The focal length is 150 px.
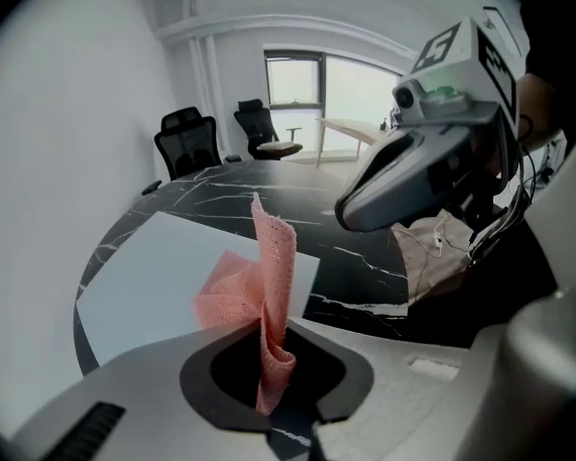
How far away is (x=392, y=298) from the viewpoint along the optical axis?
0.19 metres

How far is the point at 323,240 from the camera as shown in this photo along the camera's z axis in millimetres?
277

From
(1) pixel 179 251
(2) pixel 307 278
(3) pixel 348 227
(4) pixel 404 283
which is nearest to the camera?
(3) pixel 348 227

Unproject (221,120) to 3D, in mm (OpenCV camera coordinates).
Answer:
(-868, -1518, 1718)

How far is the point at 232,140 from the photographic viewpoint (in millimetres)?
1958

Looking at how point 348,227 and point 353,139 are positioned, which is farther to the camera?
point 353,139

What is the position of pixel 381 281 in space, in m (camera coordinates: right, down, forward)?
(0.149, 0.079, 0.214)

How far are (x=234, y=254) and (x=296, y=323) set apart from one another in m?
0.10

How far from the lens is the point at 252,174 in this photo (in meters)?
0.50

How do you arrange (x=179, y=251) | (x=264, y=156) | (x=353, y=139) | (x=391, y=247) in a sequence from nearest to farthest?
(x=179, y=251)
(x=391, y=247)
(x=264, y=156)
(x=353, y=139)

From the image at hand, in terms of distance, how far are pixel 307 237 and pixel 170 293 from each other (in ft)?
0.76

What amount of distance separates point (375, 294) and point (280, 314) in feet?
0.60

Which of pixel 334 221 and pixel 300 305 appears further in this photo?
pixel 334 221

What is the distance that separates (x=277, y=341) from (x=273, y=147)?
6.154ft

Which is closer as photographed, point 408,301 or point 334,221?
point 408,301

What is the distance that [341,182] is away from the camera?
0.45 m

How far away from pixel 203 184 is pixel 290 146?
1.48 metres

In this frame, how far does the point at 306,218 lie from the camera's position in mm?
322

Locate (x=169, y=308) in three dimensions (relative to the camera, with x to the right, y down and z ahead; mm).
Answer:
(-128, 84, 125)

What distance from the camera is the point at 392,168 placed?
0.282 ft

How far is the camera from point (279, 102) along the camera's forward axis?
2.10 m

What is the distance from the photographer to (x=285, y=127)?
7.626 ft

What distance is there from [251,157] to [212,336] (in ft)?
8.07
